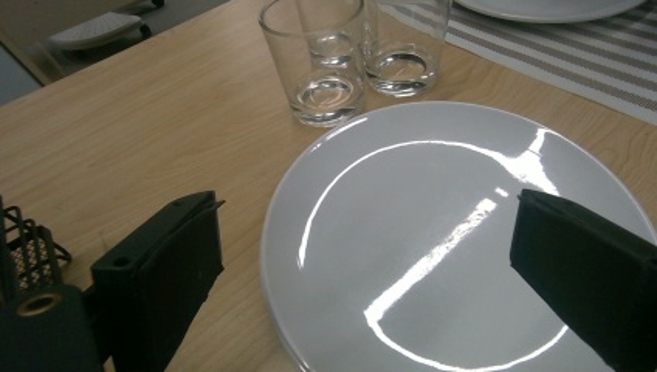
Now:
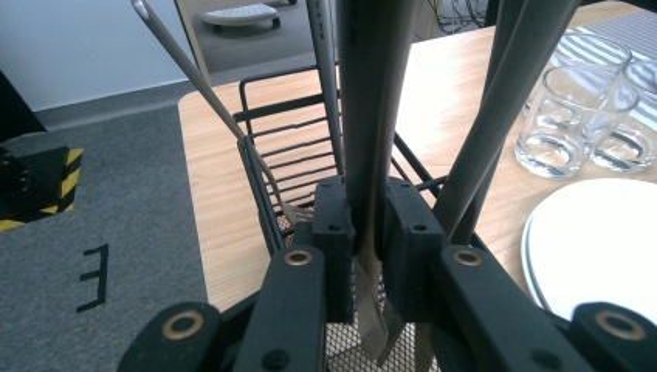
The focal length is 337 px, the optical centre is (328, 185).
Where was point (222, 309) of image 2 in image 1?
out of view
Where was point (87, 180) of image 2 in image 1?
out of view
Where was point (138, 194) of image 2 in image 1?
hidden
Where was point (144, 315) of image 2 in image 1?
out of view
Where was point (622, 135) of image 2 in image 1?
[405, 54]
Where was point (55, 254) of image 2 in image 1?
out of view
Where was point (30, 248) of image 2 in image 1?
out of view
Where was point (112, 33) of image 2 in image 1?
out of view
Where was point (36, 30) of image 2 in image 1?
out of view
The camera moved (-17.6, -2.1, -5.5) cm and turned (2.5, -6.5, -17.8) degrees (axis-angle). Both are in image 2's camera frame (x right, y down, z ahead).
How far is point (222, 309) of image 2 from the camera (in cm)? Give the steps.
Same point in image 1: out of view, so can't triangulate
Depth ~ 25.2 cm
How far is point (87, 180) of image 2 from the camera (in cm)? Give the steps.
Same point in image 1: out of view, so can't triangulate
Depth ~ 117.0 cm
